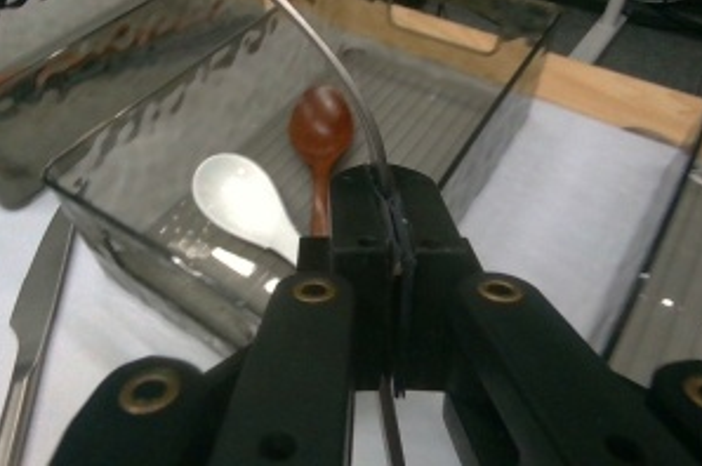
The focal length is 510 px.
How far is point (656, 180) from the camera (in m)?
0.31
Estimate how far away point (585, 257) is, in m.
0.27
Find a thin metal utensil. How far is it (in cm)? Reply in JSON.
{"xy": [34, 311], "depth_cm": 25.6}
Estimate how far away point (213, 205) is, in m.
0.28
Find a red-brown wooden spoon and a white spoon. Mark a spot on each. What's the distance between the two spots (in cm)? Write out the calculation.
Red-brown wooden spoon: pixel (321, 128), depth ≈ 32.0 cm
White spoon: pixel (234, 194), depth ≈ 28.8 cm
Offset in the image plane ≈ 6.3 cm
Depth offset = 32.0 − 28.8 = 3.2 cm
Total distance = √(offset in the image plane² + depth offset²) = √(6.3² + 3.2²) = 7.1 cm
